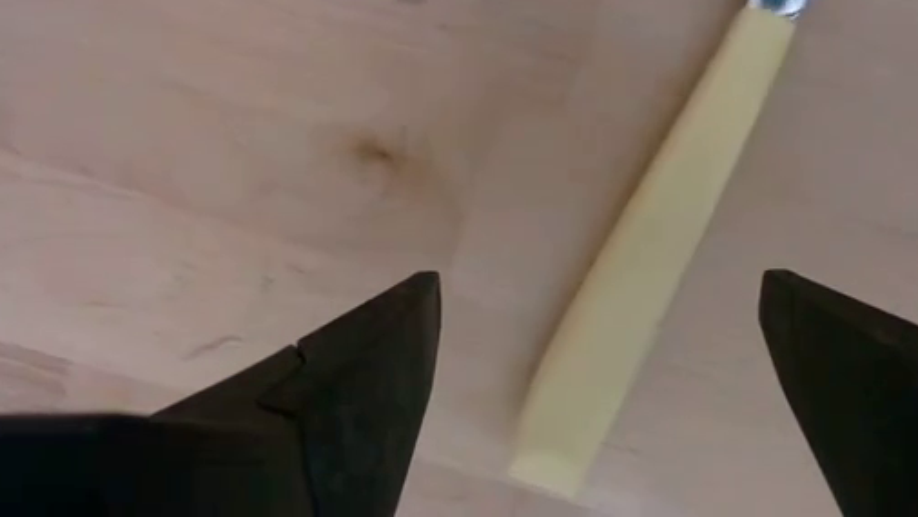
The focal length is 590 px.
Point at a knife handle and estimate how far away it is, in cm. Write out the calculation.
Pixel: (605, 336)
Endpoints: (531, 483), (767, 11)
Size in pixels = sqrt((767 - 531)**2 + (483 - 11)**2) = 528 px
Physical size ~ 12.6 cm
Depth = focal length * physical size / size in pixels = 590 * 12.6 / 528 = 14.1 cm
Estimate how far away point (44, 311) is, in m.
0.134
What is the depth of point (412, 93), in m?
0.121
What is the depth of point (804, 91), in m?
0.123
